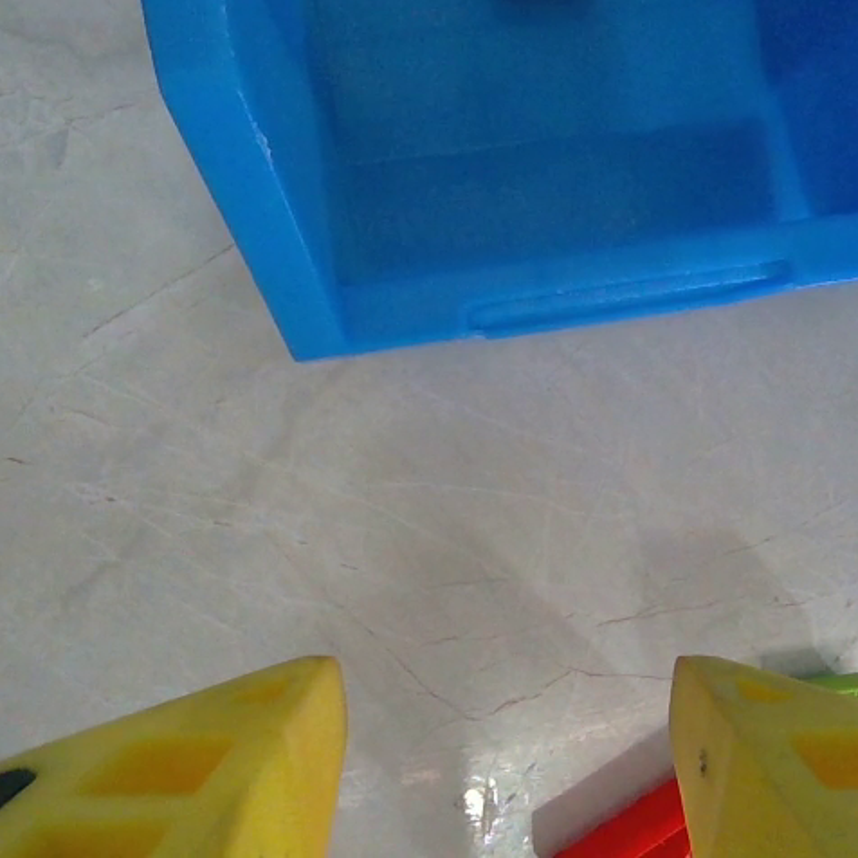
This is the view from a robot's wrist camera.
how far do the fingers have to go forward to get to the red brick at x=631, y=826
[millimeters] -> 73
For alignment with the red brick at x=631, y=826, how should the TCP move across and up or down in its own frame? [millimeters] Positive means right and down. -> [+40, +133]
